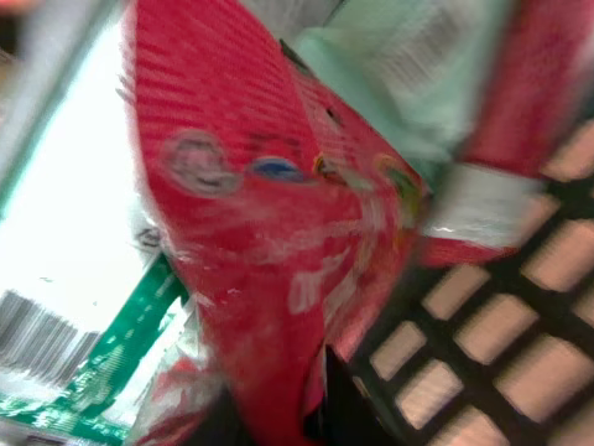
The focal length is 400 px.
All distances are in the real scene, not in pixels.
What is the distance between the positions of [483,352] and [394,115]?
93mm

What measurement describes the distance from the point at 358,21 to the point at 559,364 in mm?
122

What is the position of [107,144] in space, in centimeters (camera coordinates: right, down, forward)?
(-5.8, -2.4, 12.1)

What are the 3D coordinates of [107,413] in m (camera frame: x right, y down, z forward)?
(-0.079, 0.079, 0.164)

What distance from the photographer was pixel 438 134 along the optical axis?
0.120 meters

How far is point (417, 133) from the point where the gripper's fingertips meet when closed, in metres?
0.076

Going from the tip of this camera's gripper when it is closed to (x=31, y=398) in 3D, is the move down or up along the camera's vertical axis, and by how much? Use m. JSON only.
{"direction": "down", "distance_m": 0.036}

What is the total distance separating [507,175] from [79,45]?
0.128m

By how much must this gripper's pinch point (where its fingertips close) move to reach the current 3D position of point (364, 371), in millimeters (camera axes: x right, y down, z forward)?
(34, 33, 87)

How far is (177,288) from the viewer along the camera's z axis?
0.485 ft

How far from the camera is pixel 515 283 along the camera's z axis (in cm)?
15.0

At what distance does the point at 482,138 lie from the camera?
11.7cm

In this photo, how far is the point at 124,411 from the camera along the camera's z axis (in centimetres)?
16.6

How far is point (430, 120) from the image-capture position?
0.118m

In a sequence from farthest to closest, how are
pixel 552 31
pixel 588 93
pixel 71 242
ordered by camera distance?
1. pixel 588 93
2. pixel 71 242
3. pixel 552 31

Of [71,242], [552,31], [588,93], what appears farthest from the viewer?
[588,93]

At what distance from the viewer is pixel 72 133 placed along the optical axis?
0.387 feet

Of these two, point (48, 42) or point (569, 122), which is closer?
point (48, 42)

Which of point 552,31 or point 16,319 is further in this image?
point 16,319

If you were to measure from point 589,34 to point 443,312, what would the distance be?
10.6cm

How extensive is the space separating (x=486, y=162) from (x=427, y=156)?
0.017 m

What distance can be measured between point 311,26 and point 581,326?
0.125 meters

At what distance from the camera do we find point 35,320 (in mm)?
139

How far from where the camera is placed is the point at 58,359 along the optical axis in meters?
0.147

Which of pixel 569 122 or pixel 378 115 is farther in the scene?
pixel 569 122

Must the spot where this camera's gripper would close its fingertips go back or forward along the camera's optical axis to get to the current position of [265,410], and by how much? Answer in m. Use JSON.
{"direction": "back", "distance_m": 0.025}

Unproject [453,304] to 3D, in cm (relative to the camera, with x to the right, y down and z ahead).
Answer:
(6.3, 3.3, 16.4)
